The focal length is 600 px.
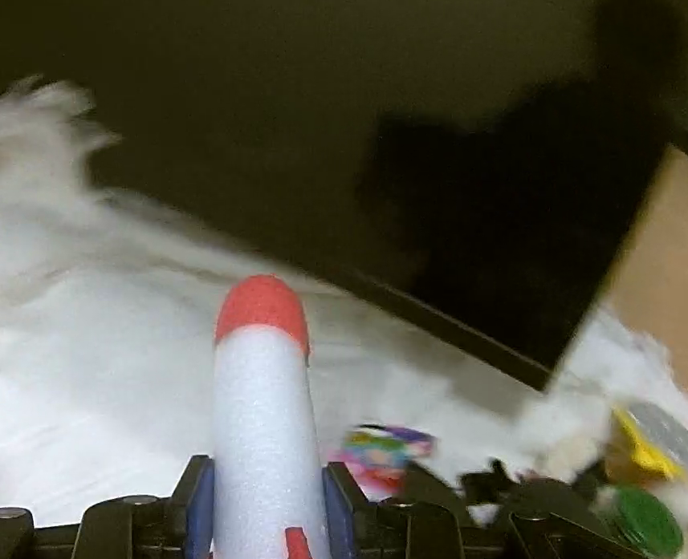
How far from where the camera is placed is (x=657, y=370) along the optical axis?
0.52m

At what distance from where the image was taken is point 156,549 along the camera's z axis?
3.60 inches

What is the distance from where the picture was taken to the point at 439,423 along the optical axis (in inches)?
18.17

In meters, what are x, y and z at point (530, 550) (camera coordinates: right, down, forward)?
(0.030, 0.041, 0.082)

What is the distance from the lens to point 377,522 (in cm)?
10.7

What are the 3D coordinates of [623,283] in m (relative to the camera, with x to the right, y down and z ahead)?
(0.272, -0.001, 0.535)

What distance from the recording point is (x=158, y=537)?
94mm

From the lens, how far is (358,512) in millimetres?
110

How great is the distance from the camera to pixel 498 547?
0.09 m

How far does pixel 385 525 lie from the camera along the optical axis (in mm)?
105

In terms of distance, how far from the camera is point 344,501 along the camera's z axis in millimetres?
116

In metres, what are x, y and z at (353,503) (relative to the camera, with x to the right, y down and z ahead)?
(0.003, 0.044, 0.113)
